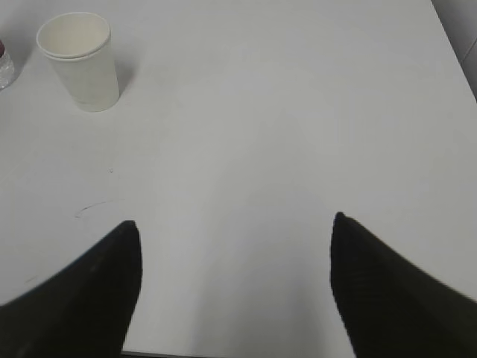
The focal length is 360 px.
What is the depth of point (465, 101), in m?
0.47
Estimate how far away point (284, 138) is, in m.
0.42
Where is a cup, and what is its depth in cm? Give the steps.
Pixel: (80, 60)
Opposite edges: (59, 77), (109, 43)
Size in pixels = sqrt((109 - 59)**2 + (77 - 43)**2) = 60 px
True size ~ 6.5 cm
Distance from the camera = focal length * true size / size in pixels = 360 * 6.5 / 60 = 39.0 cm
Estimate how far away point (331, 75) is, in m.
0.49
